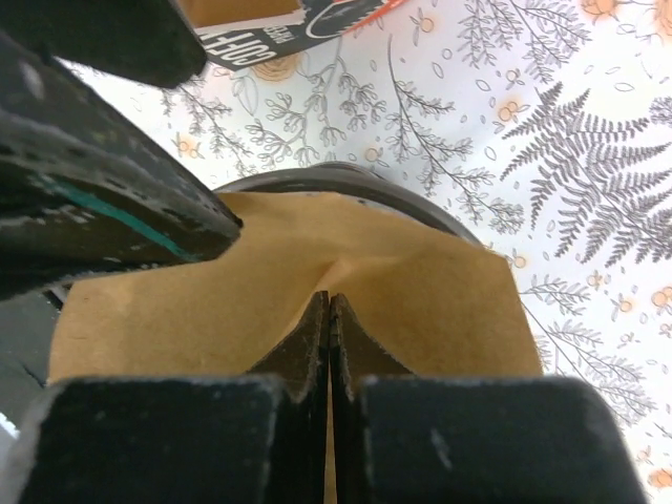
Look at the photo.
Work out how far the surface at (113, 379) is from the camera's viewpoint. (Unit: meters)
0.035 meters
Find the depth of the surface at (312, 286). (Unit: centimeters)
13.3 centimeters
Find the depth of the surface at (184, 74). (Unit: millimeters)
97 millimeters
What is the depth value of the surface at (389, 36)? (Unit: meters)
0.269 meters
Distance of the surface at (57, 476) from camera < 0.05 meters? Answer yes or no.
yes
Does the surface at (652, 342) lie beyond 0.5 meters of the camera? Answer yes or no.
no
